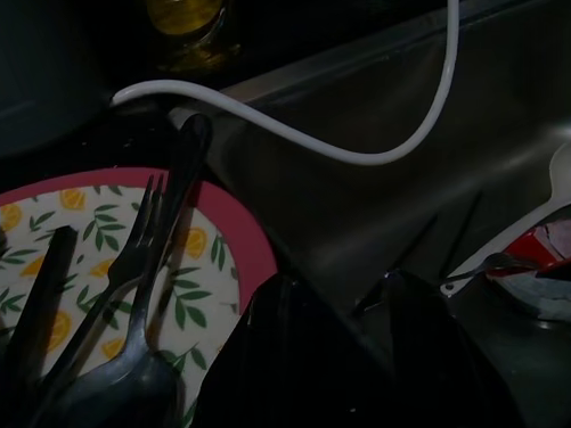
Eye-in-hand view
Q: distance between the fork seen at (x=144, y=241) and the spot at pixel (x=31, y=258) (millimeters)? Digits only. 56
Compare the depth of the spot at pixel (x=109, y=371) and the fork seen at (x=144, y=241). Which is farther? fork seen at (x=144, y=241)
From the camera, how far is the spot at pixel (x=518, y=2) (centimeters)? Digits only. 47.0
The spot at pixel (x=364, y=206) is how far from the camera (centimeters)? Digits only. 48.9
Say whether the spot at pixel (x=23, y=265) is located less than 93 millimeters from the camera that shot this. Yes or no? No.
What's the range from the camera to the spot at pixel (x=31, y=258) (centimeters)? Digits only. 20.5
